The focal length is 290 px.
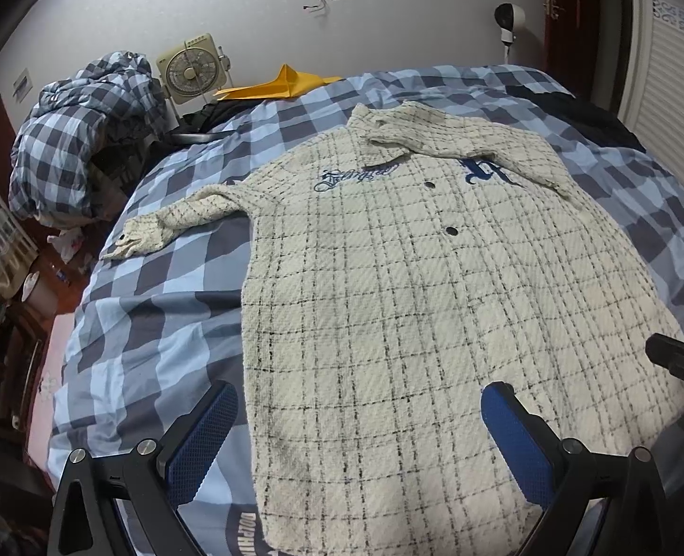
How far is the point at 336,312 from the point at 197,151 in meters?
0.728

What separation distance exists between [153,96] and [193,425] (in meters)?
1.606

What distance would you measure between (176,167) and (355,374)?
756mm

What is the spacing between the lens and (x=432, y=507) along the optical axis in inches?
6.98

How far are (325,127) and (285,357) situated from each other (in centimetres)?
55.4

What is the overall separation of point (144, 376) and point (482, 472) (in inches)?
15.90

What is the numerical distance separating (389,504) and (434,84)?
1.004 metres

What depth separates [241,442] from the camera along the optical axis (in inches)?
9.56

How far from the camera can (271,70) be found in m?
1.443

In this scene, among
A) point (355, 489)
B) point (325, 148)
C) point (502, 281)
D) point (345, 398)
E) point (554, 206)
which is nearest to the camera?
point (355, 489)

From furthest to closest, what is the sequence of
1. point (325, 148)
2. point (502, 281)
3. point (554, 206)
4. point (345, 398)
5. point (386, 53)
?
point (386, 53), point (325, 148), point (554, 206), point (502, 281), point (345, 398)

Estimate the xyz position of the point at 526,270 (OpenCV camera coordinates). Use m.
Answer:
(0.215, -0.011, 0.292)

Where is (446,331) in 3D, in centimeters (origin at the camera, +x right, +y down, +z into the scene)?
(10.4, 5.3, 27.2)

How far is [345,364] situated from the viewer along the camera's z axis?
0.270 meters

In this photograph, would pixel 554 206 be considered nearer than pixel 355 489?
No

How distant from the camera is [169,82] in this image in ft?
3.979

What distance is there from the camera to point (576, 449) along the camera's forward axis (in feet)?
0.165

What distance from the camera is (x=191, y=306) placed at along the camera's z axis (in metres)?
0.350

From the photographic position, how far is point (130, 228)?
532mm

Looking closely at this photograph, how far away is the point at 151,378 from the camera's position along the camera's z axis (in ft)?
0.990

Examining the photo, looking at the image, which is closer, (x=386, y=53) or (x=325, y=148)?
(x=325, y=148)

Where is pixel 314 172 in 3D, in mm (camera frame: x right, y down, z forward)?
(-50, -188, 492)

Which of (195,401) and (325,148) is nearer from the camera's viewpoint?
(195,401)
